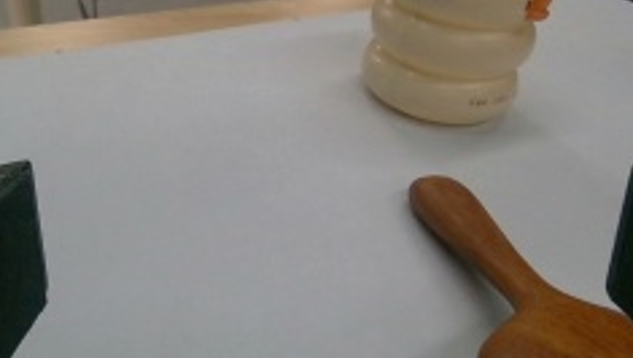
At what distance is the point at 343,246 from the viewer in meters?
0.274

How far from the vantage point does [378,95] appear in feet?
1.282

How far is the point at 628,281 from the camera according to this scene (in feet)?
0.315

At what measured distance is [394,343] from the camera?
0.233 m

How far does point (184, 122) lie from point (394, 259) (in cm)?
15.1

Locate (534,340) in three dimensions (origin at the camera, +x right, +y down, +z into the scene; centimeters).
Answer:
(6.5, 4.9, 18.3)

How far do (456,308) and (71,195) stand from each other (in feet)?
0.606

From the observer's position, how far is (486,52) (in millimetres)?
348

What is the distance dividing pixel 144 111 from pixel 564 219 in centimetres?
24.2

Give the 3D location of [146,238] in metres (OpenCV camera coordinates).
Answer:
(-0.077, 0.027, 0.258)

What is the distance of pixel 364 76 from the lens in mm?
398

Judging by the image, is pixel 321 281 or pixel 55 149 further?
pixel 55 149

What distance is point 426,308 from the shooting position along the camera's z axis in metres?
0.250

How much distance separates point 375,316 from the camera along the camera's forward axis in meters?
0.242

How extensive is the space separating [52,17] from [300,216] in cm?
147.1

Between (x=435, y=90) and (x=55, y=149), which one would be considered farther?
(x=435, y=90)

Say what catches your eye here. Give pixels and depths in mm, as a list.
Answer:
- hairbrush (569, 353): 178 mm

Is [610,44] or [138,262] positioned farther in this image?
[610,44]
